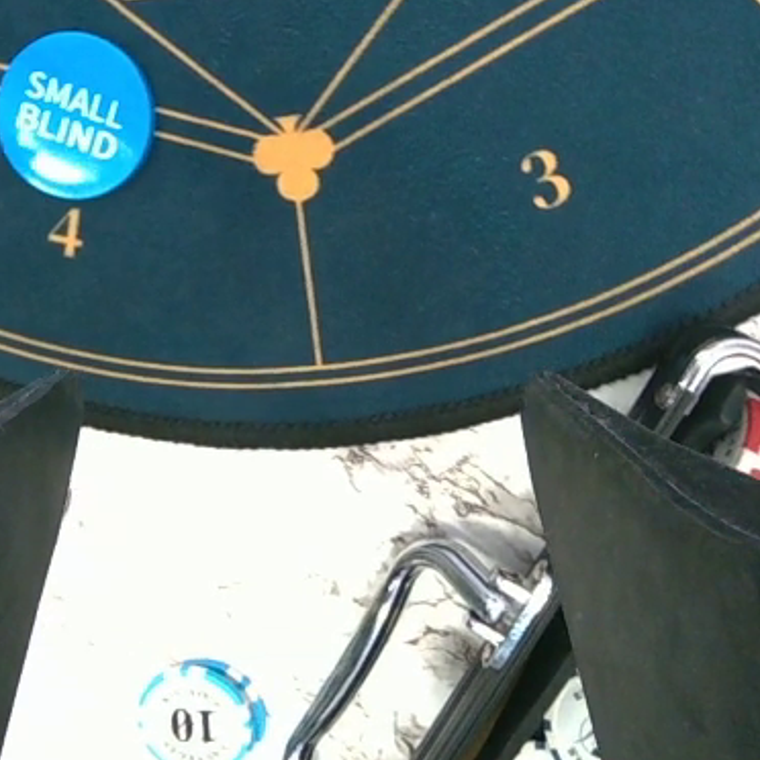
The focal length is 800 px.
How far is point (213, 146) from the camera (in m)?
0.24
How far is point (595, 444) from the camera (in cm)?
10.7
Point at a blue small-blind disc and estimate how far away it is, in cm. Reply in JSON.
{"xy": [74, 109], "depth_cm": 24.2}
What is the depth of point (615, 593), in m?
0.10
